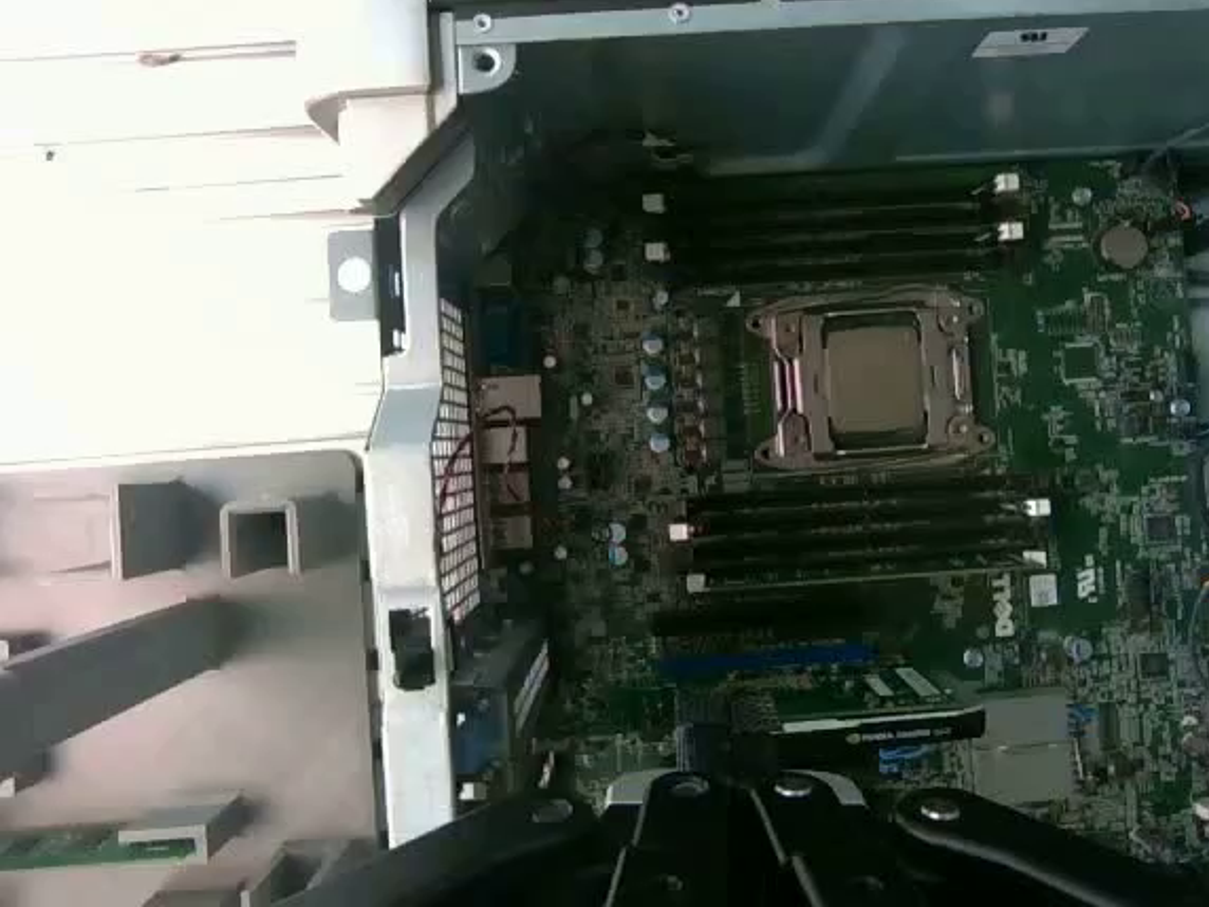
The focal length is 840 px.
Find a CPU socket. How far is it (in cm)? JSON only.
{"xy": [871, 379], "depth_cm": 35.3}
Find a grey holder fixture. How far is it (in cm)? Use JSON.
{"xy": [193, 633], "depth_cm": 34.3}
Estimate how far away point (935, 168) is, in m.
0.36
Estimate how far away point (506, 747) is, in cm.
24.4
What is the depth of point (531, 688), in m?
0.30
